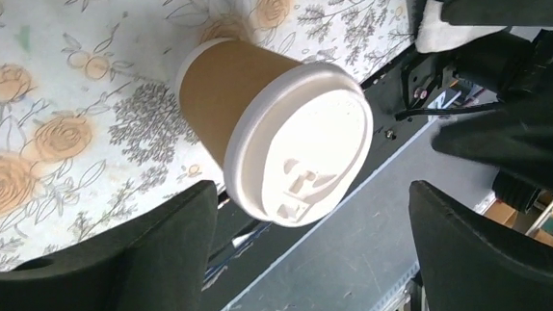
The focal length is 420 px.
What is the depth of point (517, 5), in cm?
20.6
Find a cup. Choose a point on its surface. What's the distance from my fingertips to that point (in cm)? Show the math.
Where the fingertips would meet: at (314, 183), depth ≈ 14.9 cm
Cup: at (277, 113), depth ≈ 18.6 cm
Forward = object depth − fingertip depth = 18.6 − 14.9 = 3.7 cm
Right of the fingertips ≈ -1.7 cm
Down from the fingertips ≈ -2.7 cm
Straight-line distance = √(forward² + right² + down²) = √(3.7² + (-1.7)² + (-2.7)²) = 4.9 cm
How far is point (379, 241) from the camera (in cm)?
58.1
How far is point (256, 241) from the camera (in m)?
0.382
